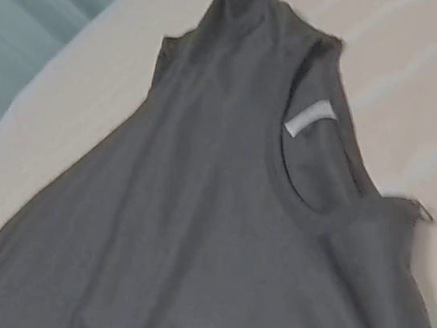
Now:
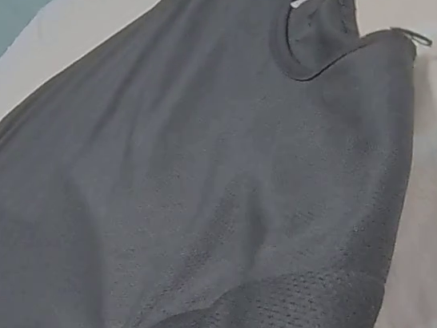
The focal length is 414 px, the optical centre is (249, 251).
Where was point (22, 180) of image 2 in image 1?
[33, 316]
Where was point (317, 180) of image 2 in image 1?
out of view
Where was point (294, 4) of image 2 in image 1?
[288, 127]
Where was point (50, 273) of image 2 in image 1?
out of view
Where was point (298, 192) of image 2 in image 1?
out of view
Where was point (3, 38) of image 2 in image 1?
out of view
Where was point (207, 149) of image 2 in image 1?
[231, 308]
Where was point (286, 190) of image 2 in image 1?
out of view
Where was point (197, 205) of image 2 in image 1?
out of view
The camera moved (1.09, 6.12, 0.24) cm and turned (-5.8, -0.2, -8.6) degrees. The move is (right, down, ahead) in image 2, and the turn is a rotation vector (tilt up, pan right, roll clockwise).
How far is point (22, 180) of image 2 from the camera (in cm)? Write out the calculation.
Match in image 1: (33, 316)
Lens distortion: too large to triangulate
Estimated depth ≈ 36.6 cm
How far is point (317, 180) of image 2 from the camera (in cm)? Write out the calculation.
Match in image 1: out of view, so can't triangulate
Estimated depth ≈ 15.9 cm
